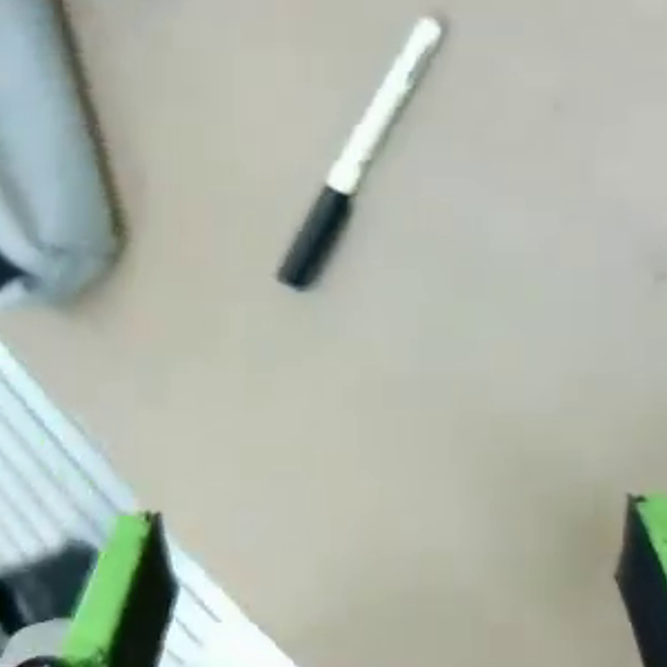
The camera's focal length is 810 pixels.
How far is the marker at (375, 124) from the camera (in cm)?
36.4
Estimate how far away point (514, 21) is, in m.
0.333
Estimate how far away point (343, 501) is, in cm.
37.7
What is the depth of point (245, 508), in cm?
40.0
